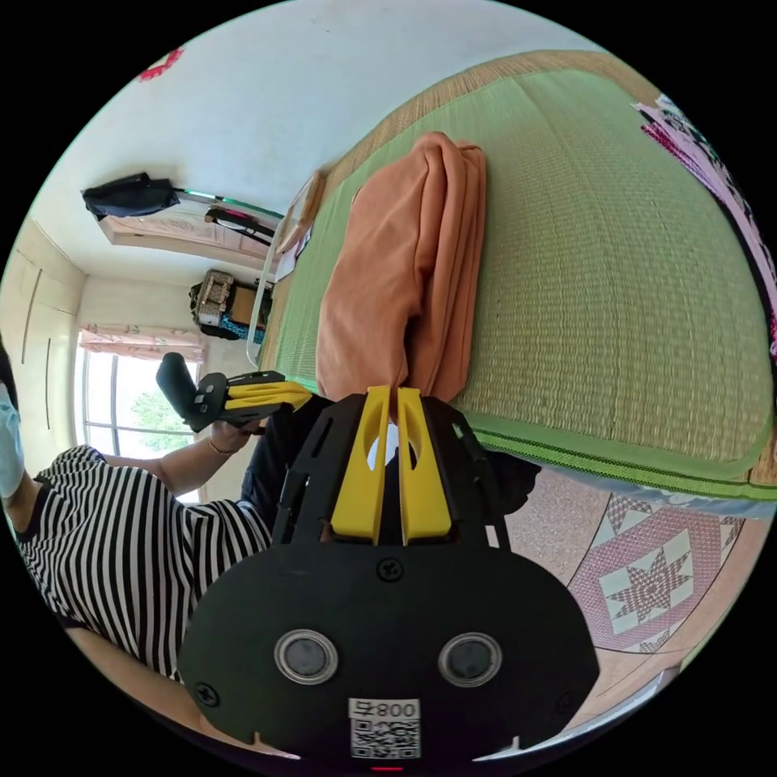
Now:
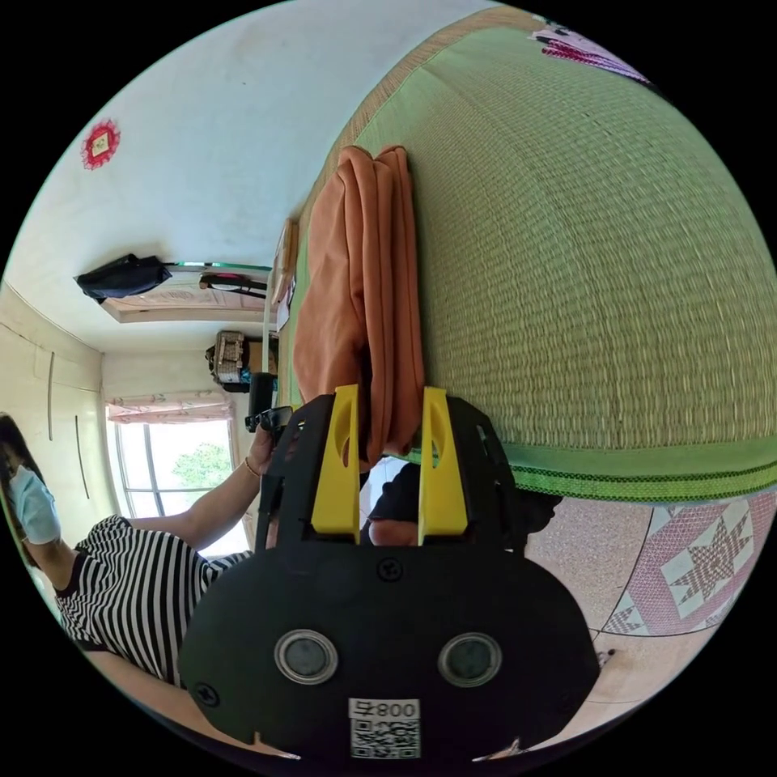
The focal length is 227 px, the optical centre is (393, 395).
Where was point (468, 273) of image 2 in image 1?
[524, 287]
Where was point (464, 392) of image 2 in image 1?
[501, 380]
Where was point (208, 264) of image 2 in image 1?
[219, 198]
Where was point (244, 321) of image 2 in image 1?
[236, 264]
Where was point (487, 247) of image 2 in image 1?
[545, 273]
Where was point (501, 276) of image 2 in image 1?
[552, 300]
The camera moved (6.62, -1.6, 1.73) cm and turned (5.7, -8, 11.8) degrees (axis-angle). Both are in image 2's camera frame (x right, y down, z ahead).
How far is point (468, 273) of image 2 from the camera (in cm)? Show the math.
Same point in image 1: (524, 287)
Lens distortion: too large to triangulate
Estimated depth ~ 14.8 cm
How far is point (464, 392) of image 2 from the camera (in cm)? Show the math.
Same point in image 1: (501, 380)
Lens distortion: too large to triangulate
Estimated depth ~ 15.3 cm
